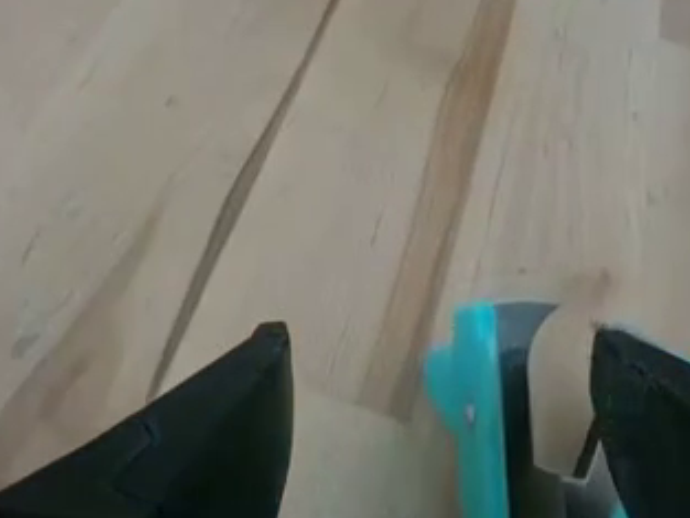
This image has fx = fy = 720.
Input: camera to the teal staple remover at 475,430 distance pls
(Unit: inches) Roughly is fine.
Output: 5 inches
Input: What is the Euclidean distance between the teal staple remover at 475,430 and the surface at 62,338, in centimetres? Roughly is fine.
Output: 8 centimetres
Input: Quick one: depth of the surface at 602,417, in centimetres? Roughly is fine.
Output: 10 centimetres
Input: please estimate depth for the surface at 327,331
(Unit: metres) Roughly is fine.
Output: 0.16 metres
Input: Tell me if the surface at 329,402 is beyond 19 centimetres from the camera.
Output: no
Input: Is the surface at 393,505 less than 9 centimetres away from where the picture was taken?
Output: no
